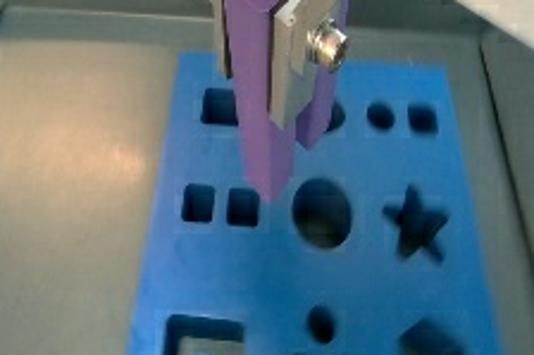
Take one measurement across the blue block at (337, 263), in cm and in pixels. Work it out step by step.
Real span ≈ 22.8 cm
Opposite edges: (146, 253), (481, 271)
Span in the image = √((481 - 146)² + (271 - 253)²) = 335 px
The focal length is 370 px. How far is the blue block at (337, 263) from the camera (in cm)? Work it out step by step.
Depth = focal length · real span / span in the image = 370 · 22.8 / 335 = 25.2 cm
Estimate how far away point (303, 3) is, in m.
0.11
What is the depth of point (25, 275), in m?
0.31
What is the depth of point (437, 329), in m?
0.24
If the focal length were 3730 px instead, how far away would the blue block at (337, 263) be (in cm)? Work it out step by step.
Depth = focal length · real span / span in the image = 3730 · 22.8 / 335 = 253.9 cm
